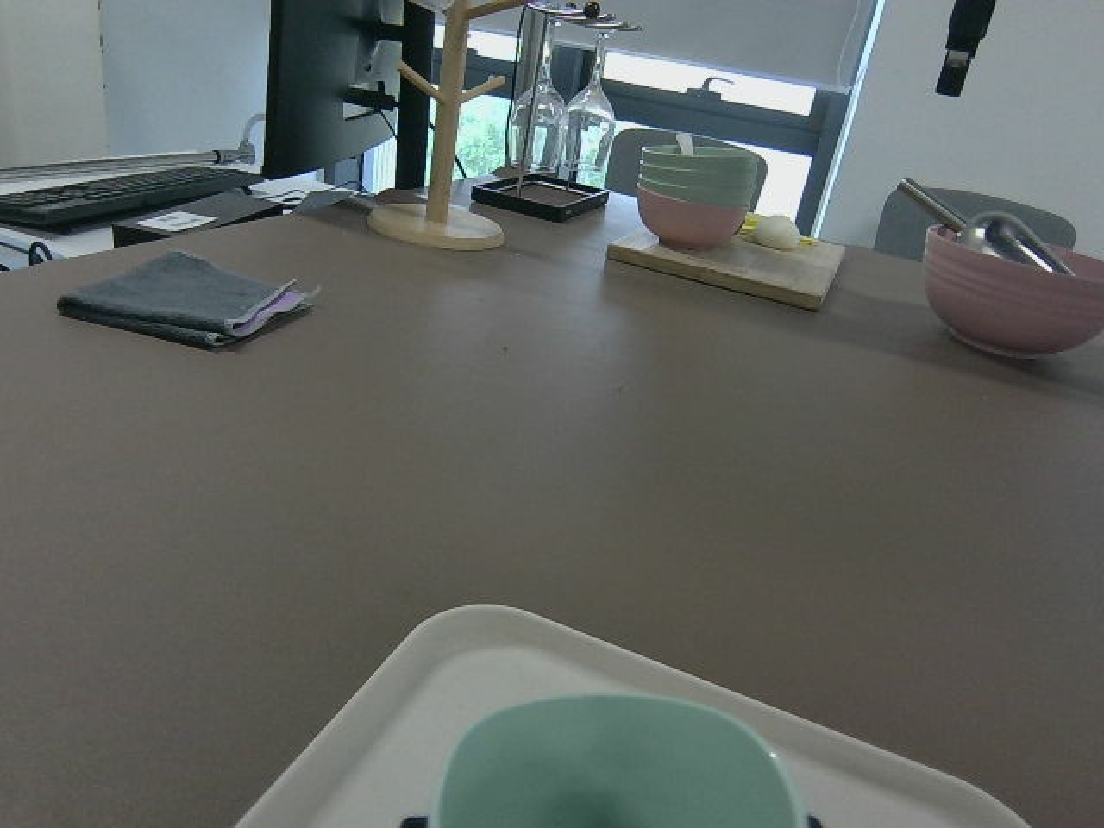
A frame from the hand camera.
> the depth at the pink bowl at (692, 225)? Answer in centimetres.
roughly 88 centimetres
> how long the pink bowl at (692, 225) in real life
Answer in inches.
roughly 4 inches
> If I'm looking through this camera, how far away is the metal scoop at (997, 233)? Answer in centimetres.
roughly 78 centimetres
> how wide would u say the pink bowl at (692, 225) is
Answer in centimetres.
roughly 5 centimetres
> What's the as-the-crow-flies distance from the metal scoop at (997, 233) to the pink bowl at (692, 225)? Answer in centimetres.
roughly 30 centimetres
